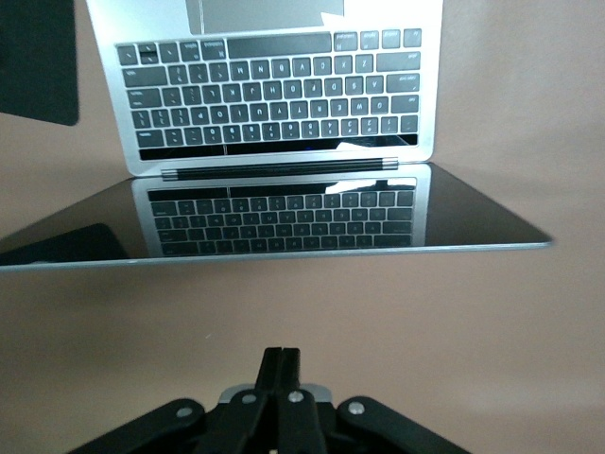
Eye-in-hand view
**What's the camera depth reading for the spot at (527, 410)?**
48.2 cm

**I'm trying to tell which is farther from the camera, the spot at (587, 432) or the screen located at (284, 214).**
The spot at (587, 432)

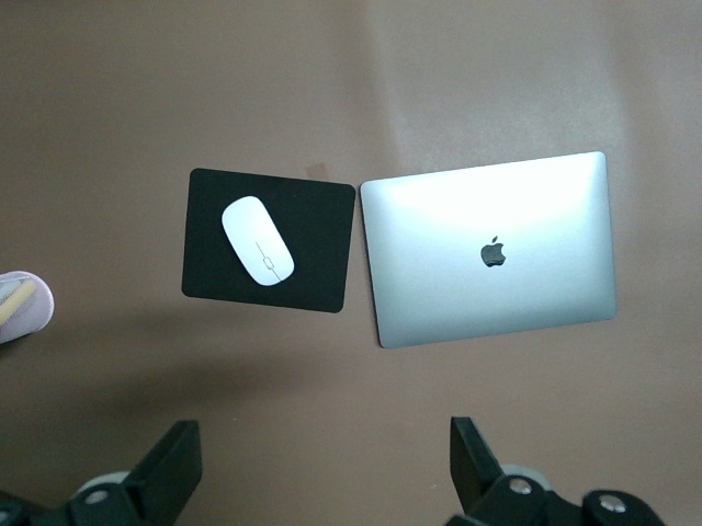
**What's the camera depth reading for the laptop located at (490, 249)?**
52.5 cm

